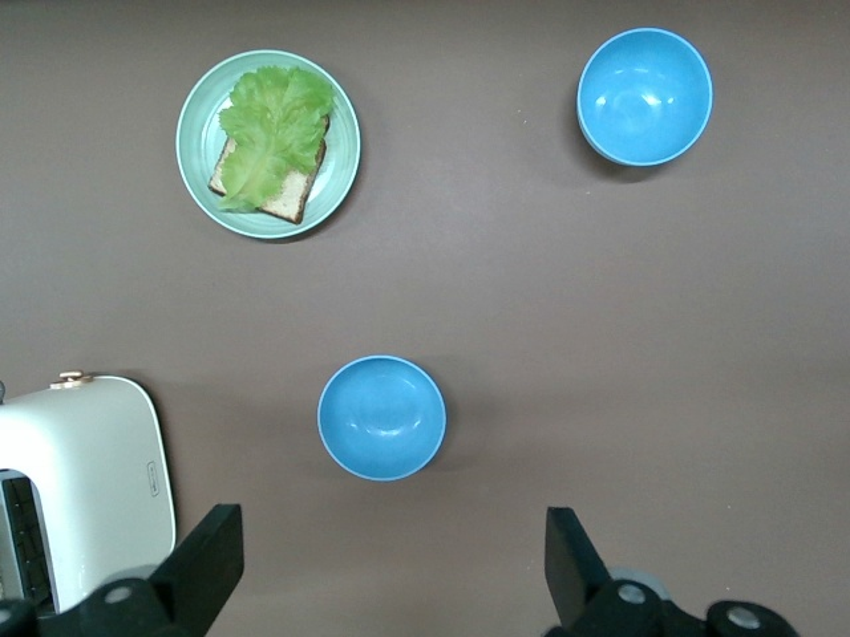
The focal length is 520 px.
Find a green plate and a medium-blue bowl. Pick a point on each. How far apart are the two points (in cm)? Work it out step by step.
Green plate: at (202, 138), depth ≈ 56.0 cm
Medium-blue bowl: at (644, 85), depth ≈ 54.7 cm
Offset across the image ≈ 48.2 cm
Depth offset = 56.0 - 54.7 = 1.3 cm
Distance = sqrt(offset across the image^2 + depth offset^2) = sqrt(48.2^2 + 1.3^2) = 48.2 cm
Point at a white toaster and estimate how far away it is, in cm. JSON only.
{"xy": [86, 504], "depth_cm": 45.9}
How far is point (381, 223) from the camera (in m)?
0.575
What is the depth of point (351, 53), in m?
0.561
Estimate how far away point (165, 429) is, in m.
0.600
